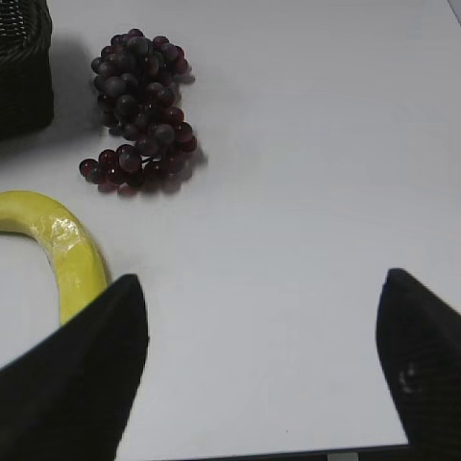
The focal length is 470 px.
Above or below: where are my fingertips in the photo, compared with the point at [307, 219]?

below

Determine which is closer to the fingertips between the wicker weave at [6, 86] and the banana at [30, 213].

the banana

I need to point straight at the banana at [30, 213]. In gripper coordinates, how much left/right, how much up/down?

left by 18.1 cm; down by 8.2 cm

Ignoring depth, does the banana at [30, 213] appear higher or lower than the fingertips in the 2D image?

higher

